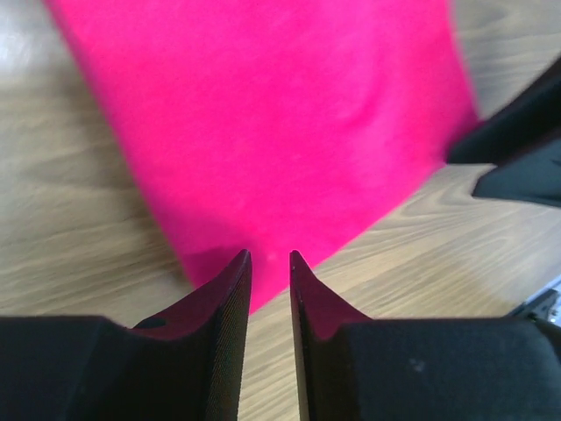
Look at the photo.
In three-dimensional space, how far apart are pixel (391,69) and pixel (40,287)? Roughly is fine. 20 centimeters.
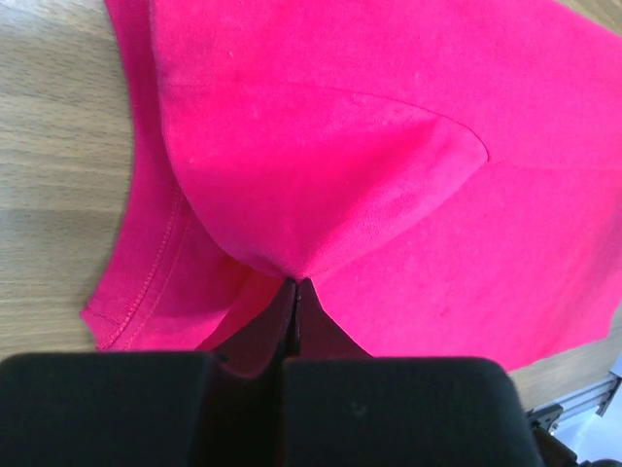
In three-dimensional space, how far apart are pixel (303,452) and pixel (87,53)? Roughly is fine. 16 centimeters.
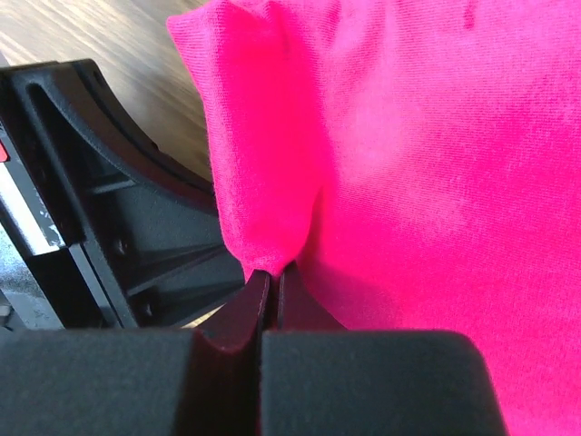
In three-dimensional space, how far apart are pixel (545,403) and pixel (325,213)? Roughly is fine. 12 centimeters.
